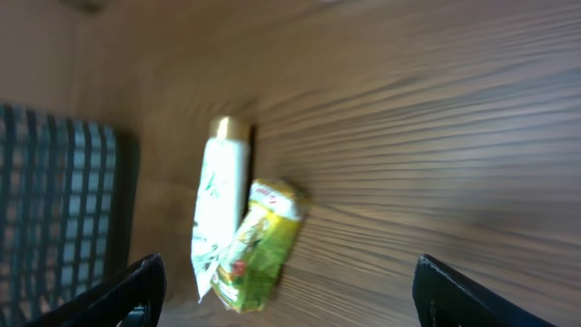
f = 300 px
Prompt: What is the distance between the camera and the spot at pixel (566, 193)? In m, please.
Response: It's 0.192 meters away.

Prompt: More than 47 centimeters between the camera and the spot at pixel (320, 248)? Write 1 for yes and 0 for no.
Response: 0

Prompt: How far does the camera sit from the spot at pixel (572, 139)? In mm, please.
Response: Close to 192 millimeters.

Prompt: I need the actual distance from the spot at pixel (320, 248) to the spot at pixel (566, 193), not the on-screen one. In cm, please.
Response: roughly 19.5 centimeters

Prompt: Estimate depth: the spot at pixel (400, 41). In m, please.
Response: Roughly 0.261 meters.

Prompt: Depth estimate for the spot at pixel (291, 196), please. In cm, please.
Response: 28.6 centimeters, roughly.

